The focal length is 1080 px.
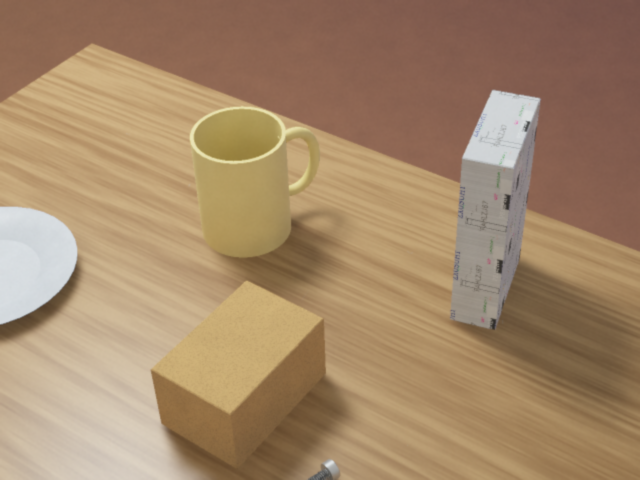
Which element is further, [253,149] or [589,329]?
[253,149]

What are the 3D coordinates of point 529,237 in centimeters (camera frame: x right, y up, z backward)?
(19.0, 0.2, -97.6)

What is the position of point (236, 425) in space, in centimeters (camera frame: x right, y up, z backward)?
(-5.9, -13.2, -76.5)

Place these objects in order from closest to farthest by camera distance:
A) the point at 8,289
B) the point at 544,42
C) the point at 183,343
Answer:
1. the point at 183,343
2. the point at 8,289
3. the point at 544,42

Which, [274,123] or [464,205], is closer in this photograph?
[464,205]

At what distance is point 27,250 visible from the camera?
97.5cm

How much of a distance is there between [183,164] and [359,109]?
135.3 cm

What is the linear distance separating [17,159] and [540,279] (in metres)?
0.532

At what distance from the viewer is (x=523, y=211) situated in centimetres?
90.1

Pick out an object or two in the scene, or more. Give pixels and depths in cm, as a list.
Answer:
- mug [246, 188]: 91.4 cm

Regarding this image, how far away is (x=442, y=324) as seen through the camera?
898mm

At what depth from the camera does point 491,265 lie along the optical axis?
846 millimetres

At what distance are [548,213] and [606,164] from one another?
209mm

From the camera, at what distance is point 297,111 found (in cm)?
238.9

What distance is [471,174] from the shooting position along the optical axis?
79.5 centimetres

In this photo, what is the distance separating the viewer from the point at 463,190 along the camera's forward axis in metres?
0.807

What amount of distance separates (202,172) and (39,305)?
0.582 ft

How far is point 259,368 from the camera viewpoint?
0.782 meters
